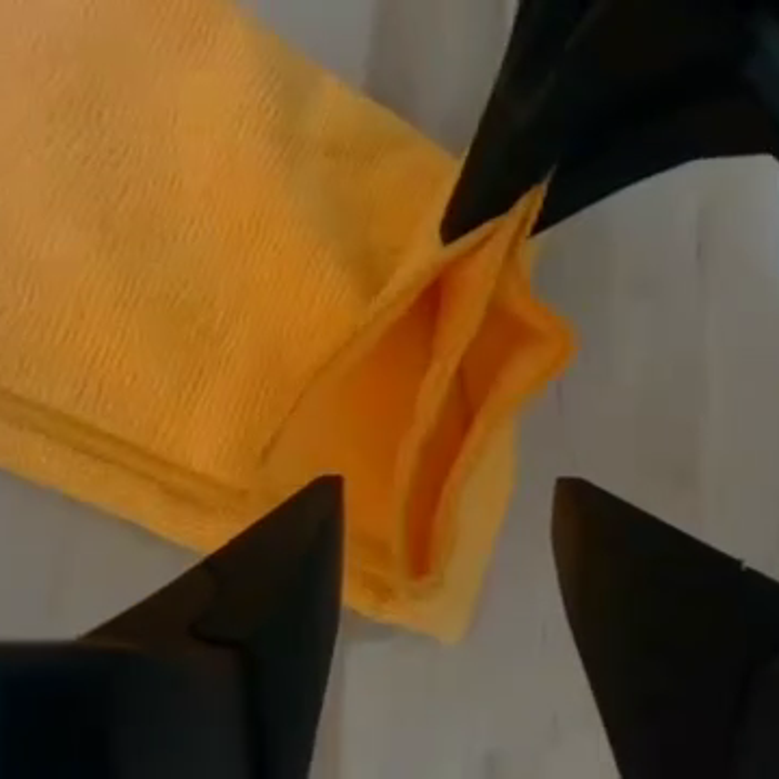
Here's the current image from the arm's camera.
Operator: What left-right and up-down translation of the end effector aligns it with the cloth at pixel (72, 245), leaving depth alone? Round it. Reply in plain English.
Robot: Slide 3in left and 1in up.
